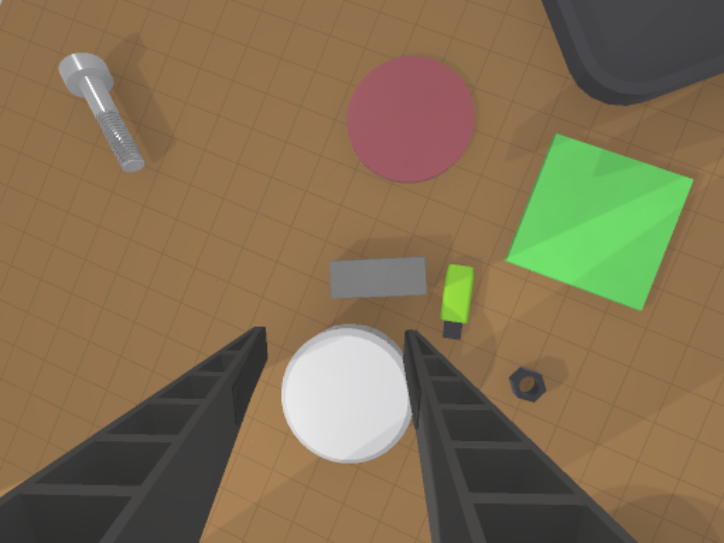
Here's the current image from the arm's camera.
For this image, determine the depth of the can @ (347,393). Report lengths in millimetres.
243 millimetres.
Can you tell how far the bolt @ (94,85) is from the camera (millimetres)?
Close to 278 millimetres.
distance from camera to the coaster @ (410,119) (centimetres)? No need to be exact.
It's roughly 27 centimetres from the lens.
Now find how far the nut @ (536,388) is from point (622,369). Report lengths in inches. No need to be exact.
It comes to 2 inches.
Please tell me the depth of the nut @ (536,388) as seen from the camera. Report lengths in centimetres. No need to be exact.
Estimated at 26 centimetres.
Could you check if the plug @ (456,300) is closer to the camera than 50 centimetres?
yes
